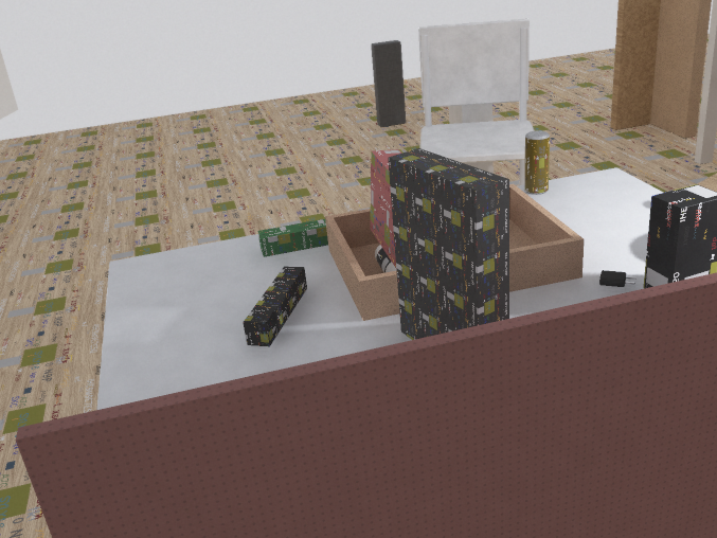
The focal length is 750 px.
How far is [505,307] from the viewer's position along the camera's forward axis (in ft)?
3.43

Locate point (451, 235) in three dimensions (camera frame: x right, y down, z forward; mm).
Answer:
(126, -45, 1014)

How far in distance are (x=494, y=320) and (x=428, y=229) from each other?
0.512ft

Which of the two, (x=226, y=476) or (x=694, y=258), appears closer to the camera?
(x=226, y=476)

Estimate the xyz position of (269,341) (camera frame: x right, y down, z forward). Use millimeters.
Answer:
(-143, 117, 1215)

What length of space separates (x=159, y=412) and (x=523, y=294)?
2.408ft

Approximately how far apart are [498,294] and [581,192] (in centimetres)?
75.4

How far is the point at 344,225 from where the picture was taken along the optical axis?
1497mm

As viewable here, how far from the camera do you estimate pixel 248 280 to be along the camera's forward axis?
144.1 centimetres

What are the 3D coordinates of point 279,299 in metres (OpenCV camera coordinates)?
(-0.133, 0.051, 1.265)

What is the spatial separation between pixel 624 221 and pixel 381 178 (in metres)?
0.53

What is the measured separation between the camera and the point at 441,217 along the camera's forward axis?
102.1 centimetres

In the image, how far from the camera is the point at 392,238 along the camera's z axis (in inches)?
52.04

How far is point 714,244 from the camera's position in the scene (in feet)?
3.95

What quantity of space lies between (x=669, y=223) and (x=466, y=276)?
0.39 metres

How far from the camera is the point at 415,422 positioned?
0.84 m

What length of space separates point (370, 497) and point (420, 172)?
0.43m

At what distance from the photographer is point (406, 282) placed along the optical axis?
45.47 inches

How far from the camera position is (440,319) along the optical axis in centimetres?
110.6
